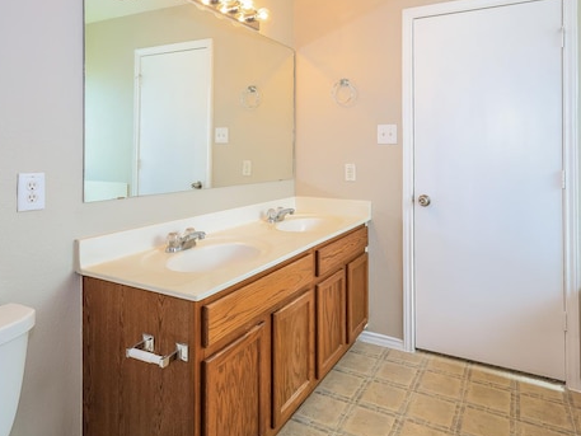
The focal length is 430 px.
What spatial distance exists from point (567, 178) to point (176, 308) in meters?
2.03

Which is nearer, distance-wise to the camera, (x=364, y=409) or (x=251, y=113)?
(x=364, y=409)

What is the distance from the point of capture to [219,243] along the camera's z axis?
1871 millimetres

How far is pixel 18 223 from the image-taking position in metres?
1.25

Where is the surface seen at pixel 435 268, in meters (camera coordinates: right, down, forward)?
(0.84, 0.30, 2.58)

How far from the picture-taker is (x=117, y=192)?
1597mm

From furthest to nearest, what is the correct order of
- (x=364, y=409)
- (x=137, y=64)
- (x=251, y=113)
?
(x=251, y=113) → (x=364, y=409) → (x=137, y=64)

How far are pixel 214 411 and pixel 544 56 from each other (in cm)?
226

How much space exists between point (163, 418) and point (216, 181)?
3.95ft

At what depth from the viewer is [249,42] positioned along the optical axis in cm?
242

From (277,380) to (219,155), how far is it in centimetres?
114

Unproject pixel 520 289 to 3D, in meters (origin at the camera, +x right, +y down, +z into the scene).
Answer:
(1.23, 0.38, 2.38)

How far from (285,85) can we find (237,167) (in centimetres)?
76

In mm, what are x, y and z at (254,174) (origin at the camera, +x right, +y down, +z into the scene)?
(-208, -245, 2488)

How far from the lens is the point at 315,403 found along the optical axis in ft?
6.84

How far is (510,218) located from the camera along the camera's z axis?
238 centimetres

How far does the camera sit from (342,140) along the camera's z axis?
2761 mm

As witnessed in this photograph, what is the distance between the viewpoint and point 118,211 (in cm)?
160

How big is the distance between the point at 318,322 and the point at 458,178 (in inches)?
45.8

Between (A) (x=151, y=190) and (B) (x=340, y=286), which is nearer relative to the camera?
(A) (x=151, y=190)

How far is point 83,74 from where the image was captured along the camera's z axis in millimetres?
1436

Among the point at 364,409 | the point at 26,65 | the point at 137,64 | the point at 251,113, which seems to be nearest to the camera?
the point at 26,65

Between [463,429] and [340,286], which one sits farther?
[340,286]
